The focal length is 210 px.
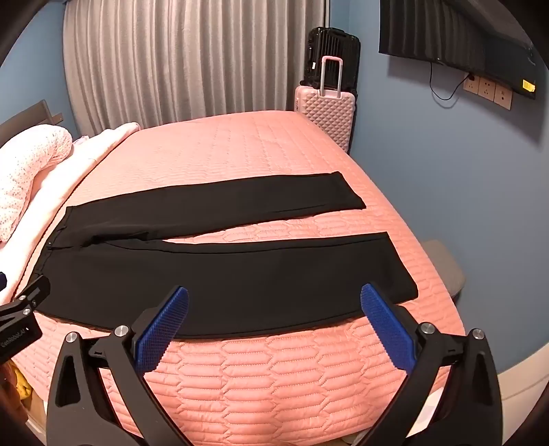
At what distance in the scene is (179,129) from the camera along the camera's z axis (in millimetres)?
1029

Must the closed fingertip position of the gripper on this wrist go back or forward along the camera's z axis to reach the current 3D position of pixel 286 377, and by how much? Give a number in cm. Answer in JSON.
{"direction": "forward", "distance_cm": 10.4}

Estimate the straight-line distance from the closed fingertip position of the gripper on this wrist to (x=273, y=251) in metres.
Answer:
0.260

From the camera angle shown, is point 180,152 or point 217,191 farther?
point 180,152

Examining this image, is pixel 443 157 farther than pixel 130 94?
No

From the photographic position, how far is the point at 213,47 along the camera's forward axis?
117.5cm

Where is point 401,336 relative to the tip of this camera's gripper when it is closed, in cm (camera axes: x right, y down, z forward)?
(4.9, 0.9, -6.4)

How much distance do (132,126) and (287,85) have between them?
48.07 inches

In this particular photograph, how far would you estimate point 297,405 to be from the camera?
203mm

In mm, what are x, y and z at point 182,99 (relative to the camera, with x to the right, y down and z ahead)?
(-752, -1016, 1394)

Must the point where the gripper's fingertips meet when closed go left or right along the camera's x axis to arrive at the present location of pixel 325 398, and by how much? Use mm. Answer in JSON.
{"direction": "right", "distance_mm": 66}

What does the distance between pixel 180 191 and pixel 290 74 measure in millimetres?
1501

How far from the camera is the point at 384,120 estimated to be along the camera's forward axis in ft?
3.630

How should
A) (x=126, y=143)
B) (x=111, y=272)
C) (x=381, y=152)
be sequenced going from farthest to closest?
(x=381, y=152)
(x=126, y=143)
(x=111, y=272)

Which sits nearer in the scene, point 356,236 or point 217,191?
point 356,236

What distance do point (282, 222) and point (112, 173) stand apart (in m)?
0.755

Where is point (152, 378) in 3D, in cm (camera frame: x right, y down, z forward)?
(-17.8, 22.5, 20.9)

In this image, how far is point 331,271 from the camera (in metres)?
0.362

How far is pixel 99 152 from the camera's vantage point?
2.539ft

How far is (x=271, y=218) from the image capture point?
464mm

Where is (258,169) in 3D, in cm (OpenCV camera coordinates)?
(-5.2, -17.0, 64.5)

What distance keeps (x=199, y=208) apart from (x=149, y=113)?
1620mm

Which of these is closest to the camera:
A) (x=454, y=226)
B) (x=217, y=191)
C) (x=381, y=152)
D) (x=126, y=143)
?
(x=217, y=191)

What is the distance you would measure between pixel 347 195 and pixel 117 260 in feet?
1.843

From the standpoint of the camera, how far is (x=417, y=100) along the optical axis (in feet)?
2.569

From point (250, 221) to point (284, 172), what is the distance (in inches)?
9.68

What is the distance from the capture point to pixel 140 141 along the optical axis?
936 mm
